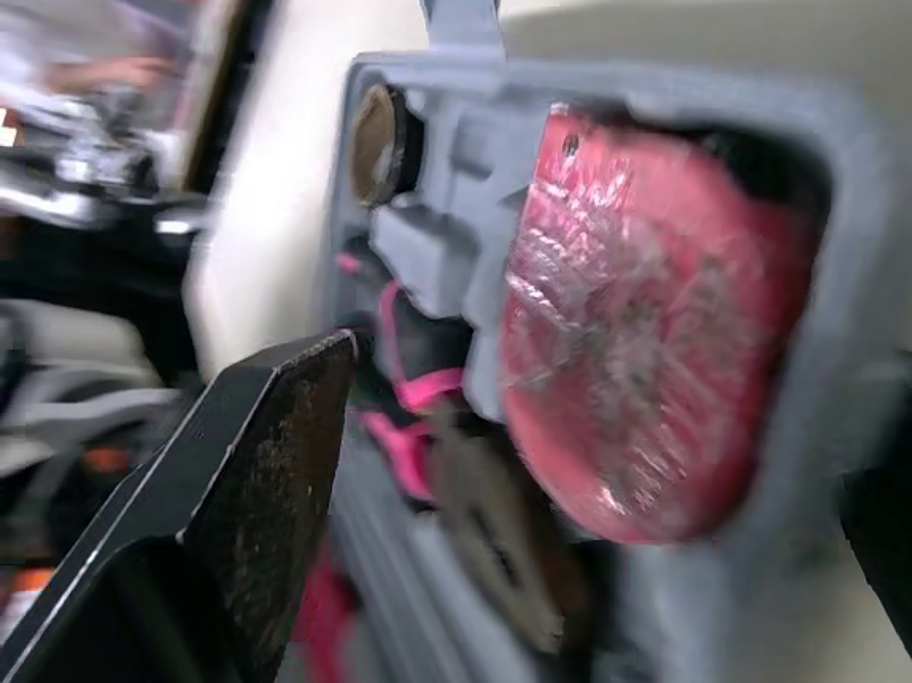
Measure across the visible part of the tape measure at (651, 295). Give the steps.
True size ≈ 5.2 cm
Endpoints: (586, 526), (694, 144)
Size in the image = √((694 − 586)² + (526 − 144)²) = 397 px
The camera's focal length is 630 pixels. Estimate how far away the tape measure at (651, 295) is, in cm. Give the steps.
Depth = focal length × true size ÷ size in the image = 630 × 5.2 ÷ 397 = 8.3 cm
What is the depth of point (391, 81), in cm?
17.9
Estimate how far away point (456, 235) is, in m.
0.146
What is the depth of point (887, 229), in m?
0.062
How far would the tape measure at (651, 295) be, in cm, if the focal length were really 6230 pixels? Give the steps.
Depth = focal length × true size ÷ size in the image = 6230 × 5.2 ÷ 397 = 81.6 cm
